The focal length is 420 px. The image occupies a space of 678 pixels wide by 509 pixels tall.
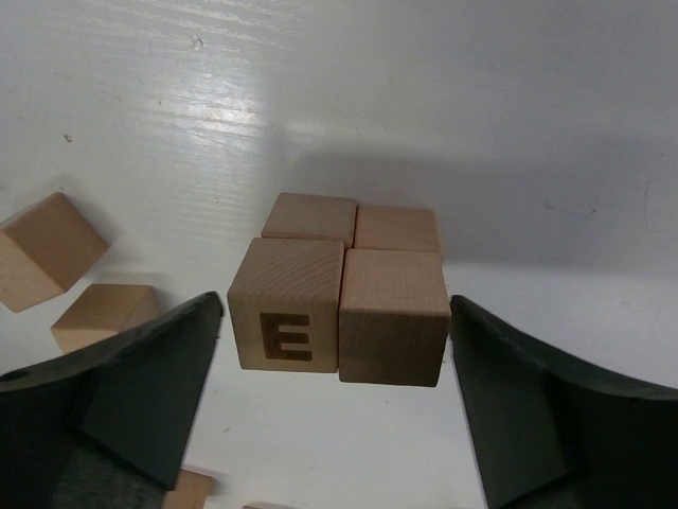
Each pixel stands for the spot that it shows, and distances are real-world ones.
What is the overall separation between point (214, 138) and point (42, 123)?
0.063 m

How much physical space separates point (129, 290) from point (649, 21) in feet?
0.703

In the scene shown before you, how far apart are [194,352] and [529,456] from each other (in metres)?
0.096

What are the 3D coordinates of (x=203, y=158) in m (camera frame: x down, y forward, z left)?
(-0.034, 0.152, 0.053)

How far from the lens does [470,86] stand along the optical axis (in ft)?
0.436

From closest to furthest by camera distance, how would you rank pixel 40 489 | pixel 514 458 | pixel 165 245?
pixel 40 489, pixel 514 458, pixel 165 245

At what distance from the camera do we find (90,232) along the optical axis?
17.1 cm

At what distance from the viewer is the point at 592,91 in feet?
0.431

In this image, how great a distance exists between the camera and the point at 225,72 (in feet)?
0.444

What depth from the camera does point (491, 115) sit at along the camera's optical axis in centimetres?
13.8

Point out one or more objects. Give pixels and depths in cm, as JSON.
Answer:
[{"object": "tower", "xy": [392, 308], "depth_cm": 11.2}]

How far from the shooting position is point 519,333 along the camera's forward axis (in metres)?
0.106

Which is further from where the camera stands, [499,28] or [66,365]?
[499,28]

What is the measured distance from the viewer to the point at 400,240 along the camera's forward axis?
140 mm

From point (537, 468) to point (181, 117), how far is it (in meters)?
0.145

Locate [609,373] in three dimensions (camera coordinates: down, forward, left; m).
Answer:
(0.023, 0.079, -0.051)

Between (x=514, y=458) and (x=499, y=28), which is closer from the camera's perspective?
(x=514, y=458)

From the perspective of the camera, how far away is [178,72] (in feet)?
0.446
